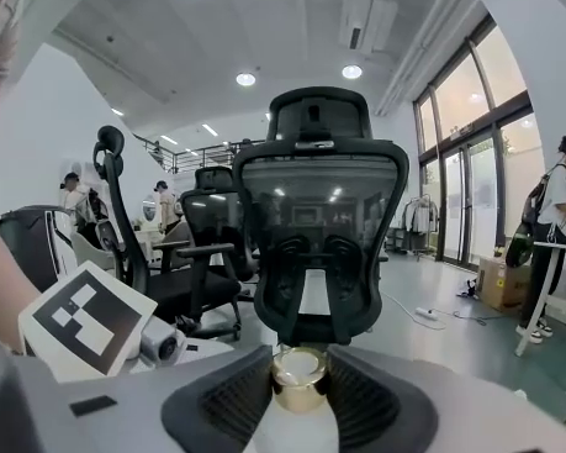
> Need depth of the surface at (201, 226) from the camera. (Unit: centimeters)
129.3
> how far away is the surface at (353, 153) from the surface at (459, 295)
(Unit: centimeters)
225.5
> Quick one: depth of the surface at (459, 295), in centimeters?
147.9
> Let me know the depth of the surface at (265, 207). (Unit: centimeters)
59.1
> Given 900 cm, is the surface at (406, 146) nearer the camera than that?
Yes.
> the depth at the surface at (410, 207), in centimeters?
386.8
